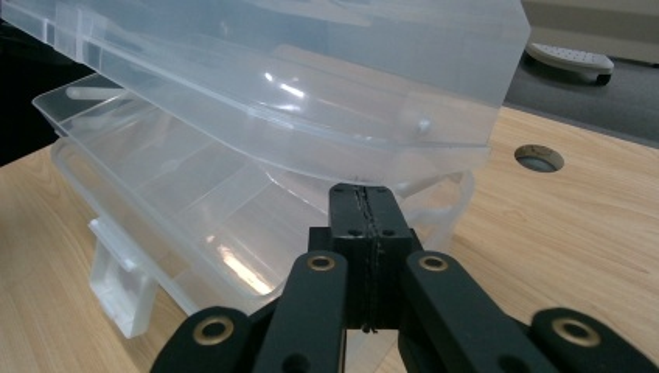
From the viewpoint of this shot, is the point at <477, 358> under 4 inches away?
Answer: Yes
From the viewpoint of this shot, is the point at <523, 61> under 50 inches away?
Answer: No
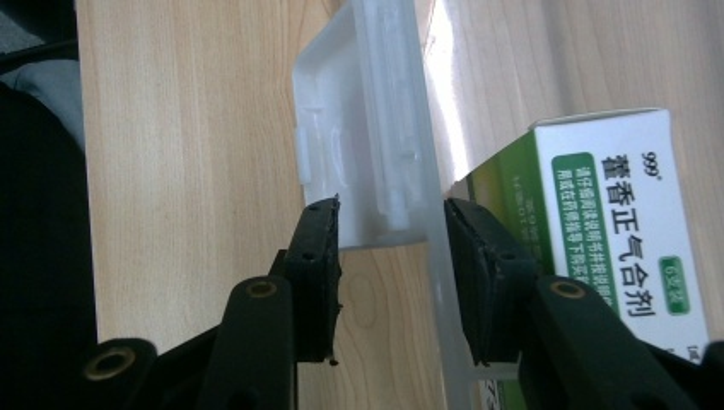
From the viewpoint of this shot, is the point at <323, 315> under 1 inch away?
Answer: No
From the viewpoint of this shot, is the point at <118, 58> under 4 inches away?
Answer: No
